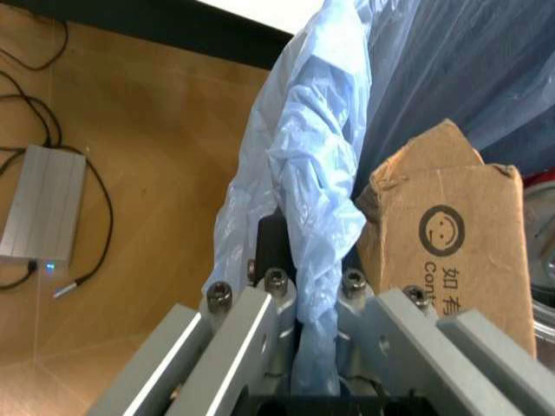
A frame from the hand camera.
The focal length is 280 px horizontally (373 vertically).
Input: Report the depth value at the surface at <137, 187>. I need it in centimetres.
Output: 90.4 cm
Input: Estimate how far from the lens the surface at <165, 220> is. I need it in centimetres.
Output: 91.1 cm
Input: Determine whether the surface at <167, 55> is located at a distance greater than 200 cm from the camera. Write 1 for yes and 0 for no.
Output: 0
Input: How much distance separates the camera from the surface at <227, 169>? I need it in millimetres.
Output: 1104 mm
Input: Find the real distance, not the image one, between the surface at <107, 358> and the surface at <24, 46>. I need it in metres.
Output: 0.793 m
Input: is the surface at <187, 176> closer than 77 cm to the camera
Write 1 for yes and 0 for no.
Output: 0
